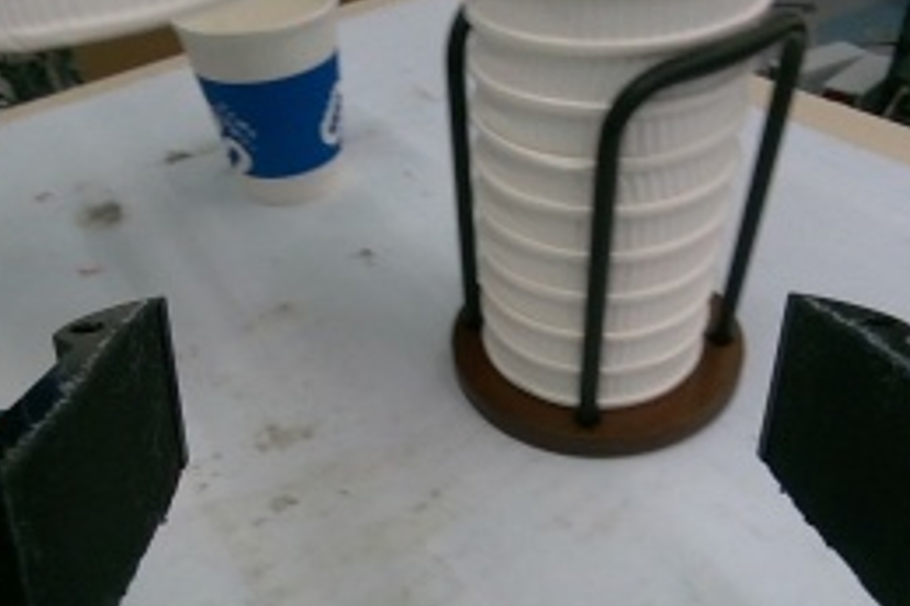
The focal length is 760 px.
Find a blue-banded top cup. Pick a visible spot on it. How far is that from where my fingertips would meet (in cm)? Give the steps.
Where the fingertips would meet: at (472, 425), depth: about 11.2 cm
Blue-banded top cup: at (260, 40), depth: about 33.3 cm
Forward = object depth - fingertip depth = 33.3 - 11.2 = 22.1 cm
Right of the fingertips: about -7.6 cm
Down from the fingertips: about -15.6 cm
Total distance = sqrt(forward^2 + right^2 + down^2) = sqrt(22.1^2 + (-7.6)^2 + (-15.6)^2) = 28.1 cm
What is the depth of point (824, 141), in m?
0.395
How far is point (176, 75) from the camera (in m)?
0.555
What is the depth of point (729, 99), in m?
0.193
